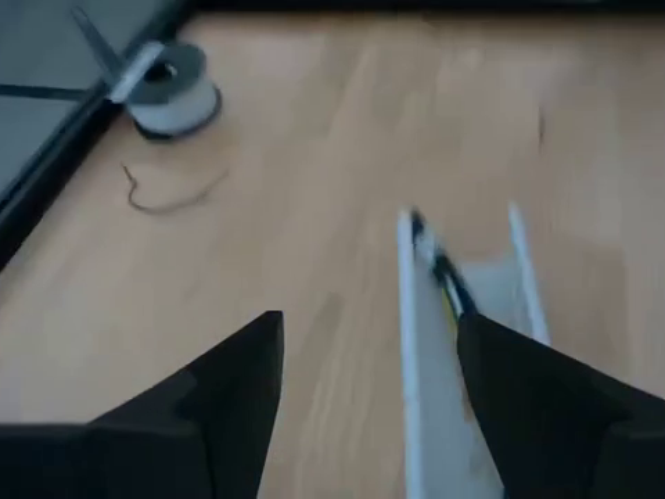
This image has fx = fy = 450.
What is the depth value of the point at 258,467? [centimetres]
8.5 centimetres
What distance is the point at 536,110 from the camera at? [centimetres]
28.7 centimetres
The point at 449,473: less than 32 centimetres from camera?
yes
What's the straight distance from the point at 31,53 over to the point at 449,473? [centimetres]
276.2 centimetres
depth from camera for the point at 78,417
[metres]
0.215 metres
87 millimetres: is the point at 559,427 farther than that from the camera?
no
